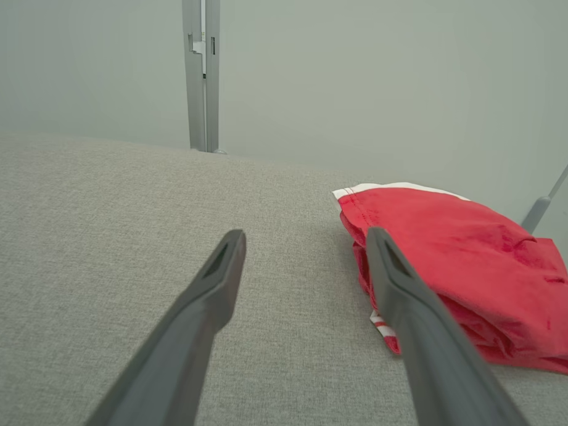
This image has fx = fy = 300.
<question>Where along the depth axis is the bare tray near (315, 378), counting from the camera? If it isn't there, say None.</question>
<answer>None</answer>
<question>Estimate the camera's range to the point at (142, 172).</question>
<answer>0.381 m</answer>
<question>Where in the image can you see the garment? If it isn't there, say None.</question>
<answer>(480, 275)</answer>
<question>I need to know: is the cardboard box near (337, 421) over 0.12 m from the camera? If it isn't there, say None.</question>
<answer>None</answer>
